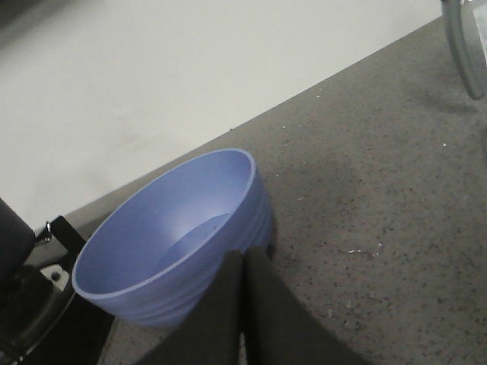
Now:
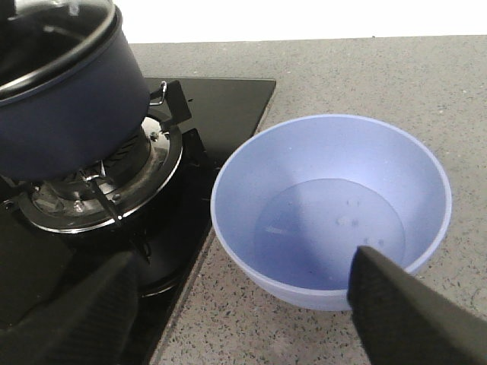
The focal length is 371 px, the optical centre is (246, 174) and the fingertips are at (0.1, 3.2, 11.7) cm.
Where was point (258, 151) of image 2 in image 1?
[125, 224]
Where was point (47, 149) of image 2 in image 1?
out of view
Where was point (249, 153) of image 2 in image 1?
[115, 228]
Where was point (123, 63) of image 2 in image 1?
out of view
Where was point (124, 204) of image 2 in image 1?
[25, 343]
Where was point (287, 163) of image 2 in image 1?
[161, 226]
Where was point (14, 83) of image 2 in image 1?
out of view
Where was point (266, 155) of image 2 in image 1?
[136, 225]
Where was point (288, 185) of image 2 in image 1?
[172, 244]
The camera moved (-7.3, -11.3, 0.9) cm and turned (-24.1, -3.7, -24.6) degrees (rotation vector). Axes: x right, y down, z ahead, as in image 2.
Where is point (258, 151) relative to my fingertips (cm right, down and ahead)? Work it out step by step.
Match in image 1: (125, 224)
Lens distortion: small
Corrected for the turn = (125, 224) rotated by (24.1, 3.7, 24.6) degrees = (168, 17)
Parallax in y = 17 - 151 = -134 px
Pixels from centre = 17 - 174 = -157 px
Depth = (focal length * move down - pixels from centre * move ahead) / parallax = (371 * (-11.3) - (-157) * 0.9) / (-134) = (-4192.3 - (-141.3)) / (-134) = -4051 / (-134) = 30.2 cm
Right of the camera = (x - centre x) * depth / focal length = (258 - 246) * 30.2 / 371 = 1.0 cm
Down from the camera = (y - centre y) * depth / focal length = (151 - 174) * 30.2 / 371 = -1.9 cm
From the fingertips = (right, down, depth) - fingertips = (1.0, -1.9, 30.2) - (0.1, 3.2, 11.7) = (0.9, -5.1, 18.5) cm
Would closing now pinch that exact spot? no
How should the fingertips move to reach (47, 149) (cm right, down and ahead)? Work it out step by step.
Match in image 1: out of view, so can't triangulate
Depth by eye ≈ 28.7 cm
Right of the camera ≈ -15.2 cm
Down from the camera ≈ -1.9 cm
From the fingertips = (right, down, depth) - fingertips = (-15.2, -1.9, 28.7) - (0.1, 3.2, 11.7) = (-15.3, -5.1, 17.0) cm
Would closing now pinch that exact spot? no
